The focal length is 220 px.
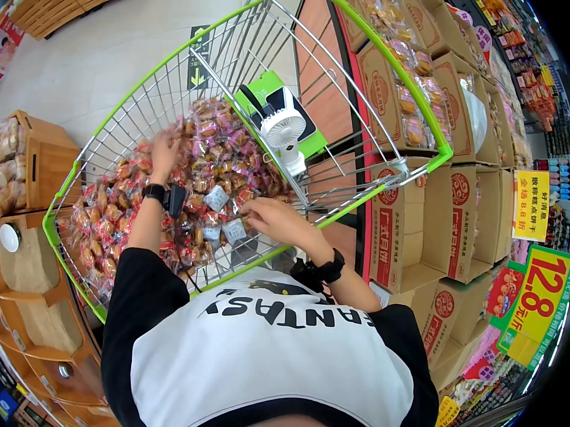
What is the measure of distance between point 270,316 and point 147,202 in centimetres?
32.2

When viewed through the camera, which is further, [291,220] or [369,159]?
[369,159]

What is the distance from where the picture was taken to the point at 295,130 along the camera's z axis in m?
0.41

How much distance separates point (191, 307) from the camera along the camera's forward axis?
0.779 feet

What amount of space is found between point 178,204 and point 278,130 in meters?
0.26

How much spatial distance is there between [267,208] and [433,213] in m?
0.65

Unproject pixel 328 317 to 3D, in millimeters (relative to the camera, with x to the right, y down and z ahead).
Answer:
(55, 125, 240)

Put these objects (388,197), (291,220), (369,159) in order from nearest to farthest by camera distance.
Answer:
1. (291,220)
2. (388,197)
3. (369,159)

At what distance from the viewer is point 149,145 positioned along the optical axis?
540 mm

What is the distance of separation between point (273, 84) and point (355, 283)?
0.51 m

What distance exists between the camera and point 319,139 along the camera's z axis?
55.7 cm

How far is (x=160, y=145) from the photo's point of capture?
42.5cm

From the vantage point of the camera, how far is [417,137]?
1.759 feet

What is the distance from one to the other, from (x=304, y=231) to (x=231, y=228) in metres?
0.36

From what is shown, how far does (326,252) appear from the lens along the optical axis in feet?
1.13

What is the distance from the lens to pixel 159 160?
419 mm

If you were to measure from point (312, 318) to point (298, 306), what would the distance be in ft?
0.10

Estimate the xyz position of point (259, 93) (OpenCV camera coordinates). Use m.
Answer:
(-0.061, -0.318, 0.516)

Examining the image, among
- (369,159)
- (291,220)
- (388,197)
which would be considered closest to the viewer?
(291,220)

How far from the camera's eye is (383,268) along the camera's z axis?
624 millimetres

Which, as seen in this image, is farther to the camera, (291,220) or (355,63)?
(355,63)

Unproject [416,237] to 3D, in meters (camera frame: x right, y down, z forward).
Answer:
(0.519, 0.099, 0.742)
